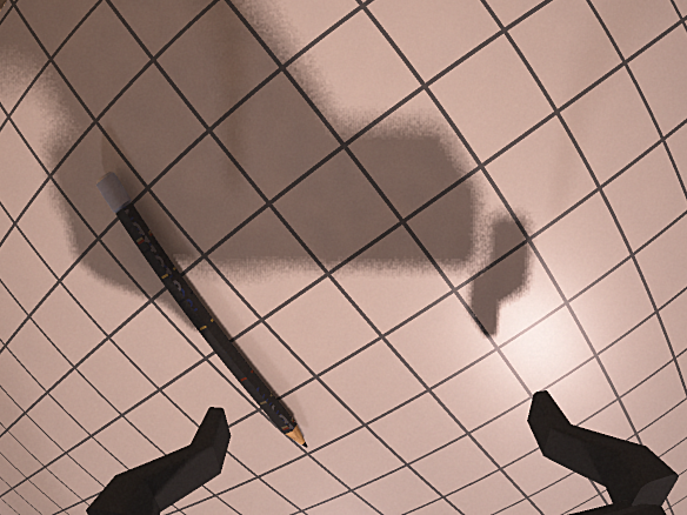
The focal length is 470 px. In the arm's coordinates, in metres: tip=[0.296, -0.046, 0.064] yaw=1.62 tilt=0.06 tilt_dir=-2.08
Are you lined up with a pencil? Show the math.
Pencil: pixel (193, 305)
Spot straight below the gripper: (380, 365)
Offset right in the image ≈ -0.063 m
Offset up in the image ≈ 0.028 m
Image right, in the arm's axes = (cos(yaw), sin(yaw)) = (cos(1.62), sin(1.62)) = (-0.049, 0.999)
Image up, in the arm's axes = (-sin(yaw), cos(yaw)) = (-0.999, -0.049)
Move = offset right * image right + offset up * image up = -0.063 * (-0.049, 0.999) + 0.028 * (-0.999, -0.049) = (-0.025, -0.064) m
Goal = tip + move = (0.296, -0.046) + (-0.025, -0.064) = (0.271, -0.110) m
Length of the move = sqrt((-0.025)^2 + (-0.064)^2) = 0.069 m
Lined up (within 0.02 m)? 0.069 >= 0.02, so no
